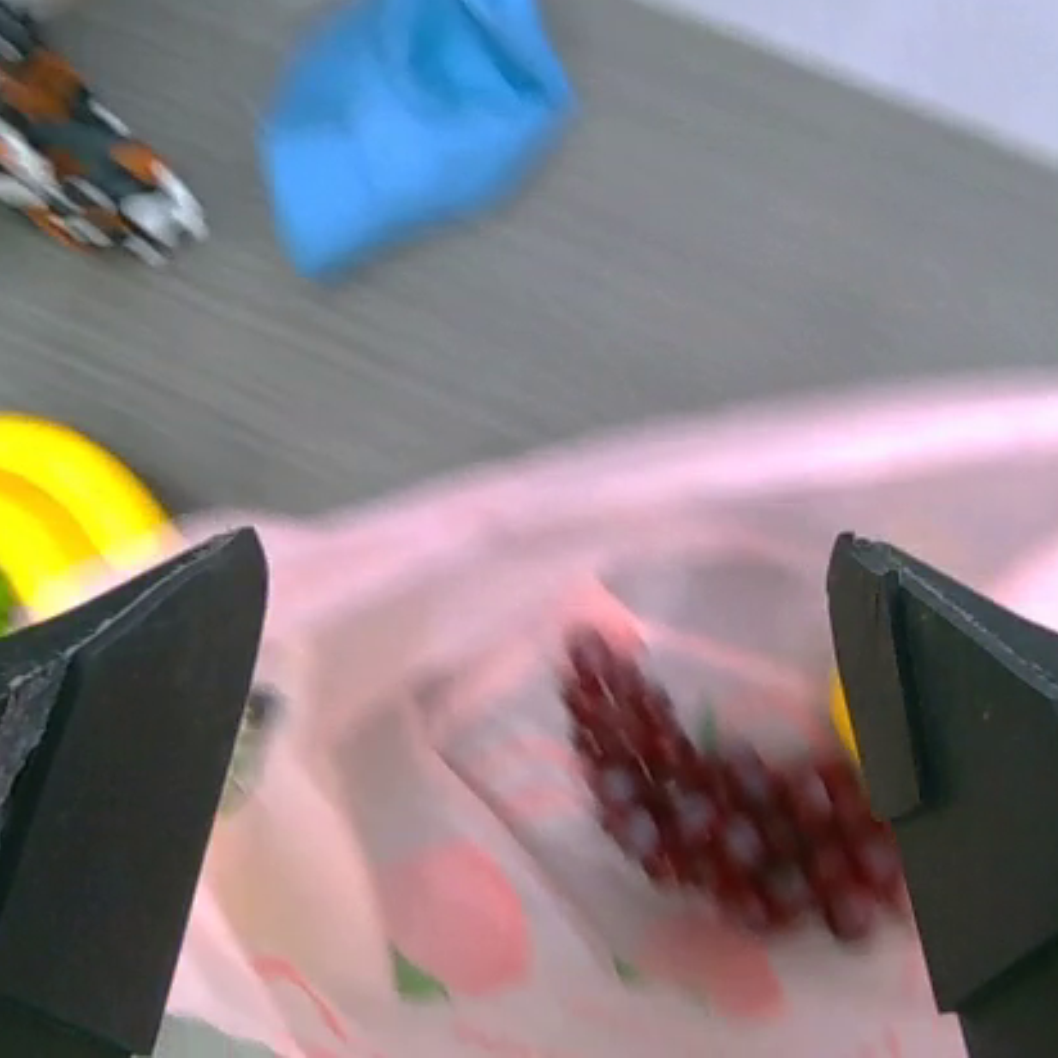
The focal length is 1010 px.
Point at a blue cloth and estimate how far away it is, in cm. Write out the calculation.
Location: (422, 106)
Edge pixels: (261, 144), (541, 21)
Span in pixels = √((541 - 261)² + (144 - 21)²) = 306 px
Real span ≈ 17.7 cm
Depth = focal length × real span / span in pixels = 1010 × 17.7 / 306 = 58.4 cm
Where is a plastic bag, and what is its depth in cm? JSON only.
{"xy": [417, 892], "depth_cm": 45.1}
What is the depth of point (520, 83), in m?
0.60
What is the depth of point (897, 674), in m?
0.12
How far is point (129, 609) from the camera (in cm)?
10.4
